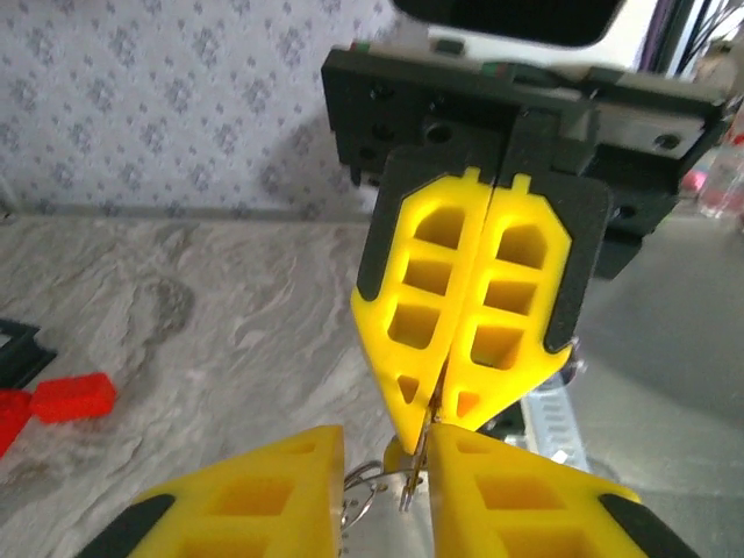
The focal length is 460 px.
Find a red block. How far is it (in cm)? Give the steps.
Position in the image: (61, 400)
Edges: (69, 378), (76, 418)
Size in pixels = √((76 − 69)² + (418 − 378)²) = 41 px
True size ≈ 3.8 cm
Distance from the camera = focal length × true size ÷ size in pixels = 460 × 3.8 ÷ 41 = 42.6 cm
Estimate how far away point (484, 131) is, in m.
0.111
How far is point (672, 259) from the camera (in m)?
0.612
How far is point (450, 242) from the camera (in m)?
0.115
